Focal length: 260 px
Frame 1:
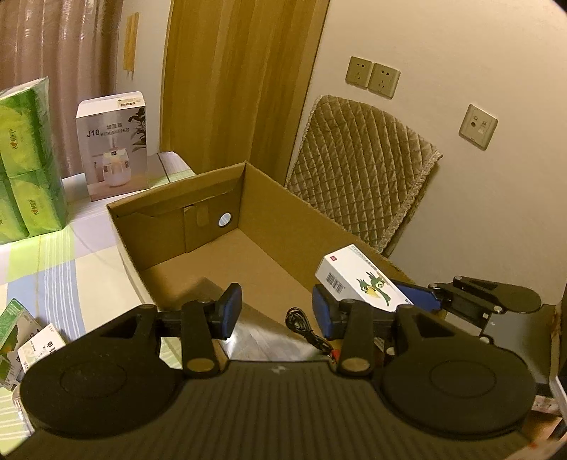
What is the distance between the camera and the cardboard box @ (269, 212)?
~38.2 cm

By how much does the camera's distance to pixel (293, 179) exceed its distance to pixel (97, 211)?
~47.2 cm

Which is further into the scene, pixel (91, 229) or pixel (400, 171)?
pixel (400, 171)

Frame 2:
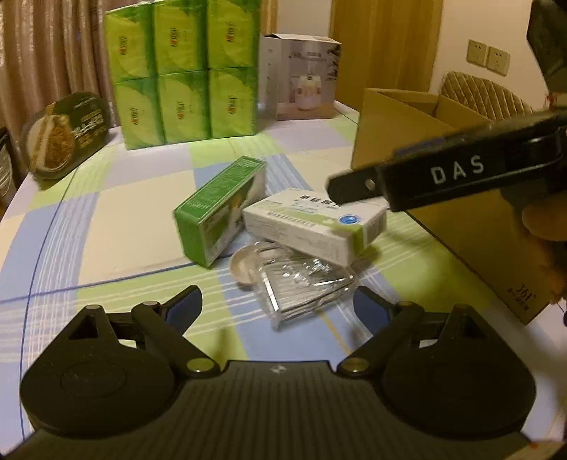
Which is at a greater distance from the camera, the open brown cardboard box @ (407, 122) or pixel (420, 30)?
pixel (420, 30)

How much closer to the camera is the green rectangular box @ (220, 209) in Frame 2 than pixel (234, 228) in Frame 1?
23.0 cm

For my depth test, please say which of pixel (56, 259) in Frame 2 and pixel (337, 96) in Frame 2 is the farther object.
pixel (337, 96) in Frame 2

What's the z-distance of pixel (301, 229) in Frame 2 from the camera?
~20.6 cm

